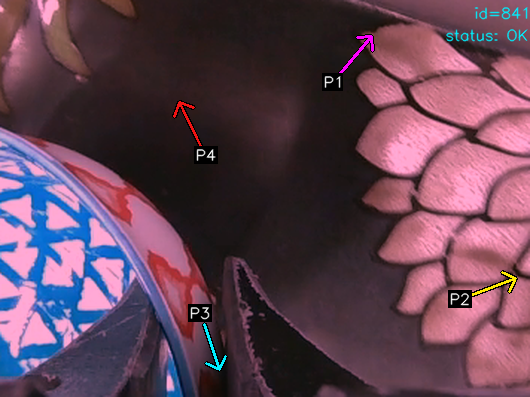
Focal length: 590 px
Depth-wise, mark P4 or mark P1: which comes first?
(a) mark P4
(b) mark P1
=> (b)
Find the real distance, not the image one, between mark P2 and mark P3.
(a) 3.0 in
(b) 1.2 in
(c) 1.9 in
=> (a)
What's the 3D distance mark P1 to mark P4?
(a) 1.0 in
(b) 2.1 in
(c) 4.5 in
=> (b)
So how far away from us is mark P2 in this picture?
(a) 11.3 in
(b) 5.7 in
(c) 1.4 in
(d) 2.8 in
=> (b)
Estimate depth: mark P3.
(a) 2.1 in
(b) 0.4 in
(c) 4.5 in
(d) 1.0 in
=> (c)
